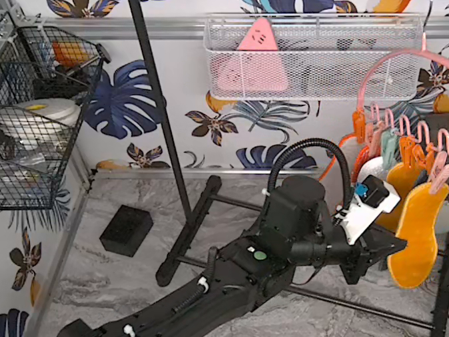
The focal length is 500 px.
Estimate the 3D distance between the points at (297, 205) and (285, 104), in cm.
59.4
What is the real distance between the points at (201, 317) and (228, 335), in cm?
45.0
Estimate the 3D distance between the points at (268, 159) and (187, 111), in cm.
23.4
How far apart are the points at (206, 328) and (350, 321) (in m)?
0.483
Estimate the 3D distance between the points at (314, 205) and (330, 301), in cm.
42.8
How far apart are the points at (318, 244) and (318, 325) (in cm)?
35.5
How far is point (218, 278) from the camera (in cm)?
57.4
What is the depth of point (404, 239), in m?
0.733
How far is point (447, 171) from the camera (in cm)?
61.8
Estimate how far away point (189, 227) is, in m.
1.106
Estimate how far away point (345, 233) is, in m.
0.688
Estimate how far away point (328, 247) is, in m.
0.675
